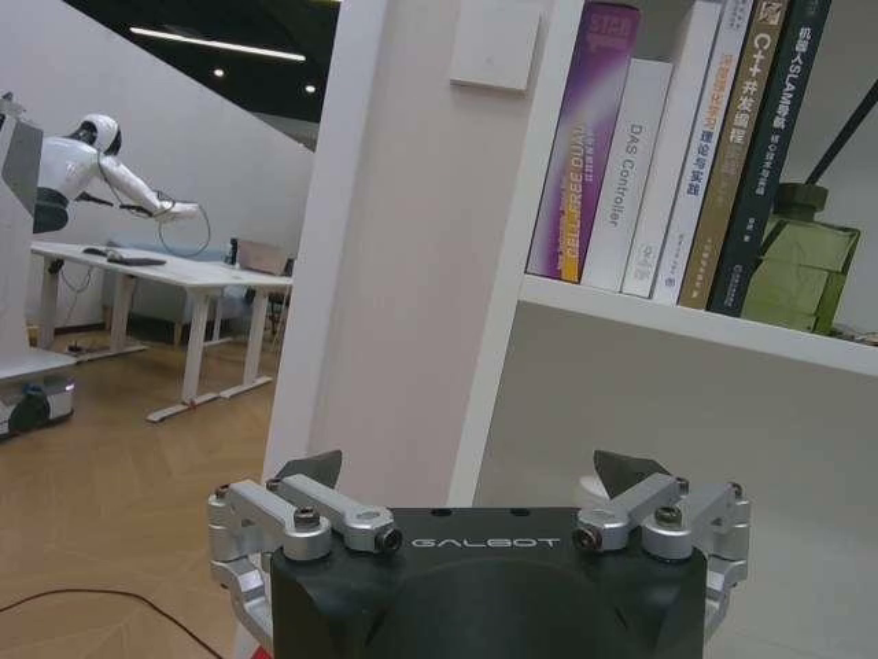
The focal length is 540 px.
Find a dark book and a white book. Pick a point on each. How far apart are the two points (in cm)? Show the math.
Dark book: pixel (773, 137), depth ≈ 37.6 cm
White book: pixel (620, 180), depth ≈ 39.9 cm
Difference across the image ≈ 10.2 cm
Depth difference = 39.9 − 37.6 = 2.3 cm
Total distance = √(difference across the image² + depth difference²) = √(10.2² + 2.3²) = 10.5 cm
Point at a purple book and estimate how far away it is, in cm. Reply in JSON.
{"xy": [583, 137], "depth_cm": 40.1}
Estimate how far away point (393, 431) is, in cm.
65.3
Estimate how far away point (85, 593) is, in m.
1.489
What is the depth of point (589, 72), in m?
0.395
